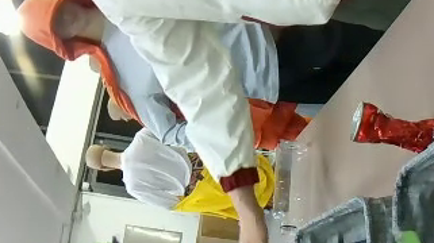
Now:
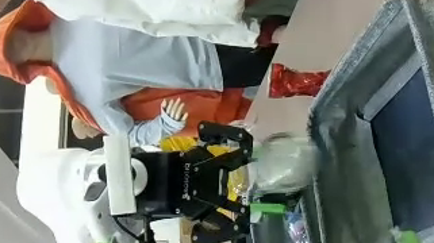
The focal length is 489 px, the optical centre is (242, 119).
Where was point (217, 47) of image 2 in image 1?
[278, 56]
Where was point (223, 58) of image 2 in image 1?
[284, 69]
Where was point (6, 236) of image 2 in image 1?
[20, 202]
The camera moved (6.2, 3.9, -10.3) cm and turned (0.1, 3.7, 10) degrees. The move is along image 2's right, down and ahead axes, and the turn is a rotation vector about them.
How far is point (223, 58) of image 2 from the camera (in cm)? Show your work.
Match in image 1: (284, 69)
Lens distortion: small
With the camera's turn undone = (284, 69) rotated by (-0.1, -3.7, -10) degrees = (243, 66)
Disparity in x = 243 − 223 = 20 px
Pixels from centre = 243 − 242 = 1 px
Depth = (focal length × move right − pixels from centre × move ahead) / disparity = (489 × 6.2 − 1 × (-10.3)) / 20 = (3031.8 − (-10.3)) / 20 = 3042.1 / 20 = 152.1 cm
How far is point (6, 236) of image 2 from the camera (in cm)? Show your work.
Match in image 1: (20, 202)
Lens distortion: too large to triangulate
Depth ≈ 387.8 cm
